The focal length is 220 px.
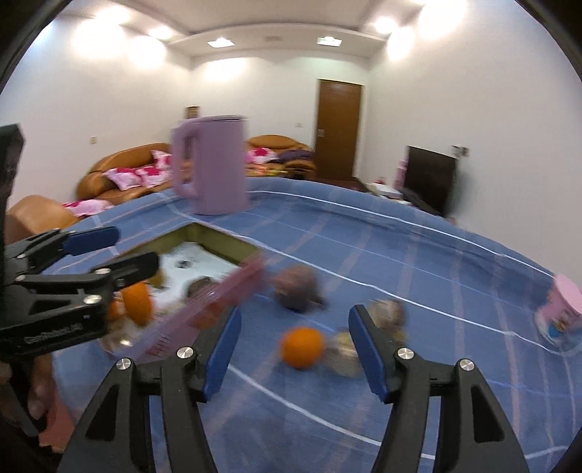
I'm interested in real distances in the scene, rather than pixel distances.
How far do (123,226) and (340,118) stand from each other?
171.12 inches

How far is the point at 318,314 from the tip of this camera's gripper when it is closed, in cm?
11.4

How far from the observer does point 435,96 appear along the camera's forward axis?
1364 mm

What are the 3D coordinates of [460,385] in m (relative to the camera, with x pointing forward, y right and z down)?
(0.049, 0.057, 0.046)

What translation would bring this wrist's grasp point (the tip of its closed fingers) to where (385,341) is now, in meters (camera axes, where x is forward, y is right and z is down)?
(-0.047, 0.037, 0.001)

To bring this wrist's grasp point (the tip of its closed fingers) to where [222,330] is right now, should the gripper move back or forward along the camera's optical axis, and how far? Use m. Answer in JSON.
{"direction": "back", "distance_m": 0.037}

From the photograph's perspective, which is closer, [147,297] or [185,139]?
[147,297]

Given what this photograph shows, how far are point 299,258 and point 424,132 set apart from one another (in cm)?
221.2

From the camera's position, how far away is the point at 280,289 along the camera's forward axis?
0.224 meters

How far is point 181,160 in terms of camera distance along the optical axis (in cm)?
36.3

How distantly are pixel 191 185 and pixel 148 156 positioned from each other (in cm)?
295.7

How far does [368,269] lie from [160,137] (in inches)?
159.42

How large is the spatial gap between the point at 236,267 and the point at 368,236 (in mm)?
235

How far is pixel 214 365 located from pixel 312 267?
0.806 feet

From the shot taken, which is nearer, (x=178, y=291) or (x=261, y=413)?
(x=261, y=413)

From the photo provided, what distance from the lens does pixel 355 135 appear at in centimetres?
385.3

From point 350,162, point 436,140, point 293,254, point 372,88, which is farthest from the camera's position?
point 350,162

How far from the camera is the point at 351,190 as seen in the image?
44.7 centimetres

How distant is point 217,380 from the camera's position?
72 millimetres

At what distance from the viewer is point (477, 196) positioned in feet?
3.505

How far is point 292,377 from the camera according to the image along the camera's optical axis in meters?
0.167

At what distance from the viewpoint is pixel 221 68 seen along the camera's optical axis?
3.172m

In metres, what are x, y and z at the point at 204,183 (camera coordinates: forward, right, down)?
(0.424, -0.184, -0.140)

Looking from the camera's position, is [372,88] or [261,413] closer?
[261,413]

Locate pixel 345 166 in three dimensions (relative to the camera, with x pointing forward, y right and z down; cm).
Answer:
(416.5, 103.5, -168.4)

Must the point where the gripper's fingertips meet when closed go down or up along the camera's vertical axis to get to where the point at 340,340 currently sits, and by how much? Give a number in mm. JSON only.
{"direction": "down", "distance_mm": 39}

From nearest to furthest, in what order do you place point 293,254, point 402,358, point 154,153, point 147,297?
point 402,358
point 147,297
point 293,254
point 154,153
